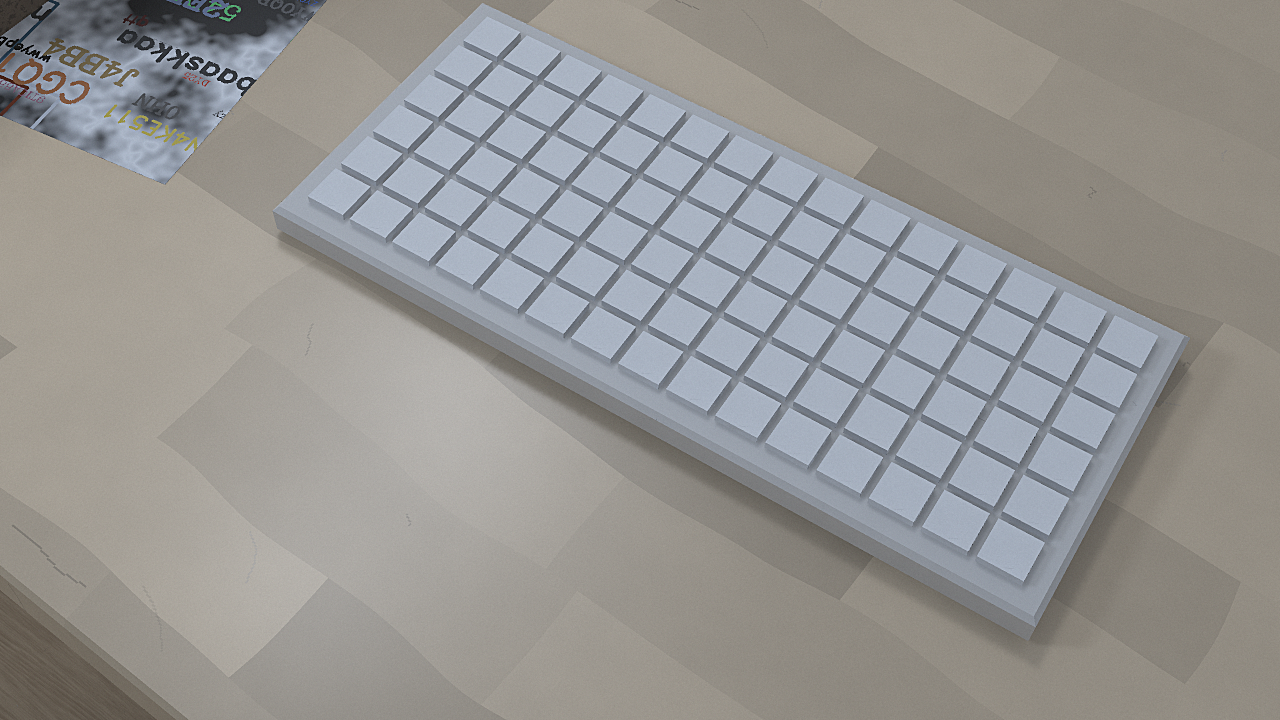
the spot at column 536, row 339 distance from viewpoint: 537 millimeters
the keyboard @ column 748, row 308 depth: 543 millimeters
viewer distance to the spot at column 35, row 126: 606 millimeters
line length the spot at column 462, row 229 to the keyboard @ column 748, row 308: 107 millimeters
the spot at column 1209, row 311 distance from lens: 568 millimeters
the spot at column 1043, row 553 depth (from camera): 495 millimeters
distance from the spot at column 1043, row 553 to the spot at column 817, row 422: 83 millimeters
